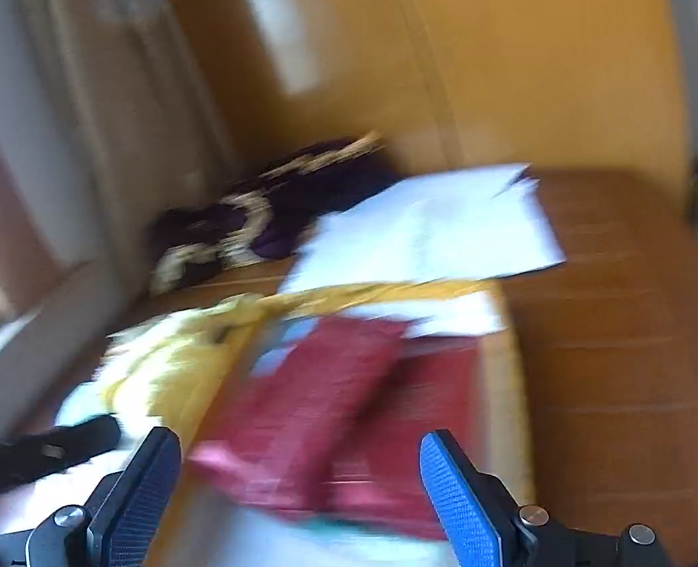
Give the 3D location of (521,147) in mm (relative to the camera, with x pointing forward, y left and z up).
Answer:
(595, -279, 220)

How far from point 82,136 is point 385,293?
0.499m

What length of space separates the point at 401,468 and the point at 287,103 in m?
0.651

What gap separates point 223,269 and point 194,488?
0.395 meters

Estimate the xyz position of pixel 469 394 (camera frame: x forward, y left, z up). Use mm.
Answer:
(230, -72, -64)

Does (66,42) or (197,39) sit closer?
(66,42)

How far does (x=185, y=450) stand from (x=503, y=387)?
19.1 cm

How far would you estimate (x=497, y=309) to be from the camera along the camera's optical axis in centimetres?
27.1

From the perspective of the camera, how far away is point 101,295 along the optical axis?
0.542 m

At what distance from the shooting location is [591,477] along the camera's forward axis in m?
0.182

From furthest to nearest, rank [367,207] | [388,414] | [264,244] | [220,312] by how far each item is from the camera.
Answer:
[367,207], [264,244], [220,312], [388,414]

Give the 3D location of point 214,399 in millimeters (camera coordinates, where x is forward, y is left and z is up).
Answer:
(255, 89, -77)

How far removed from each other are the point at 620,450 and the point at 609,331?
0.108 meters

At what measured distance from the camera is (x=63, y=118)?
1.563 ft

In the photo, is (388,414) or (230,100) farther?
(230,100)

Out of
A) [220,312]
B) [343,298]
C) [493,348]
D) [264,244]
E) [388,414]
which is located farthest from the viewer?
[264,244]

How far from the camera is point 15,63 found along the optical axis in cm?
38.8

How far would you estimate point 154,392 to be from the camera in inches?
10.72

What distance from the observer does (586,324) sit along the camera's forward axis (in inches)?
11.20

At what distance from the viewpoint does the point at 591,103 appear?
51.7cm

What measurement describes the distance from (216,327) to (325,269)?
6.08 inches

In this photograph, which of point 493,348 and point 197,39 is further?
point 197,39

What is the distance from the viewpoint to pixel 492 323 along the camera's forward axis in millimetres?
273
